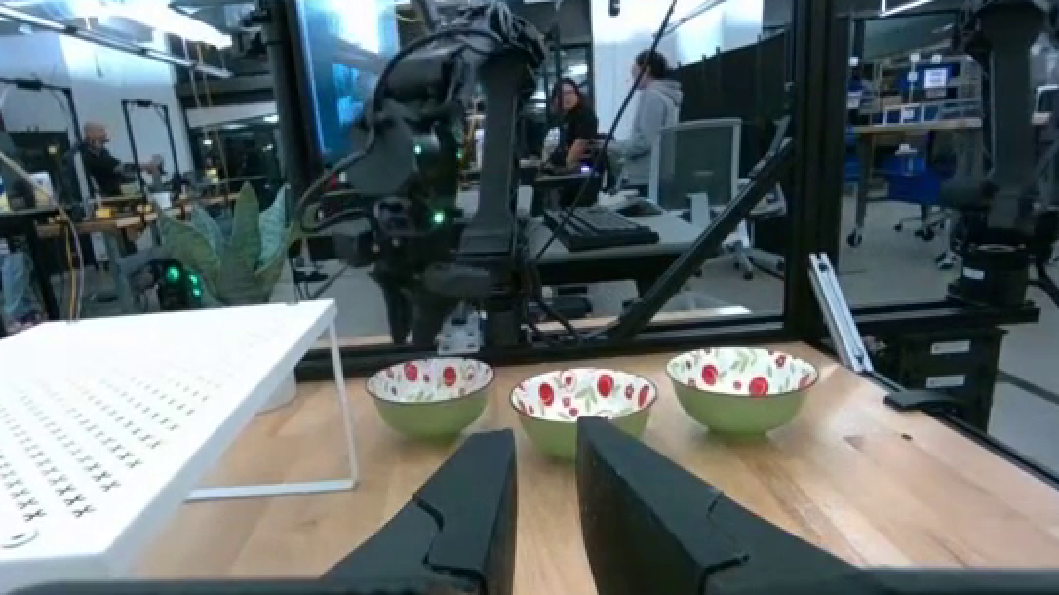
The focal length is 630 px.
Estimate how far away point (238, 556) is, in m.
0.429
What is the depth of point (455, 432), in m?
0.570
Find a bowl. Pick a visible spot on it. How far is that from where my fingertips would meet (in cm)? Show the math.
Where the fingertips would meet: pixel (535, 438), depth ≈ 11.0 cm
Bowl: pixel (560, 396), depth ≈ 56.0 cm
Ahead = object depth - fingertip depth = 56.0 - 11.0 = 45.0 cm
Right of the fingertips ≈ 6.3 cm
Down from the fingertips ≈ 4.2 cm
Total distance = √(ahead² + right² + down²) = √(45.0² + 6.3² + 4.2²) = 45.6 cm
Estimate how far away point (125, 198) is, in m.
3.848
